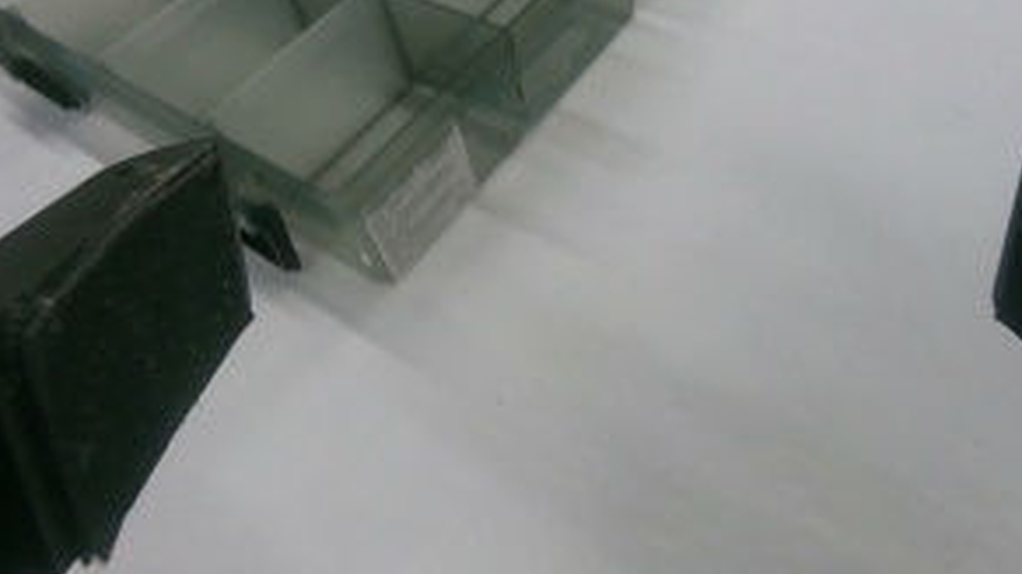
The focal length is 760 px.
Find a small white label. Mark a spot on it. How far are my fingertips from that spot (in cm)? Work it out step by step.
Where the fingertips would meet: at (626, 225), depth: about 11.2 cm
Small white label: at (428, 197), depth: about 19.4 cm
Ahead = object depth - fingertip depth = 19.4 - 11.2 = 8.2 cm
Right of the fingertips: about -4.4 cm
Down from the fingertips: about -0.2 cm
Total distance = sqrt(ahead^2 + right^2 + down^2) = sqrt(8.2^2 + (-4.4)^2 + (-0.2)^2) = 9.3 cm
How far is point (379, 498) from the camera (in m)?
0.17
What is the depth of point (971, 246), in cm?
18.7
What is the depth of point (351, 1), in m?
0.21
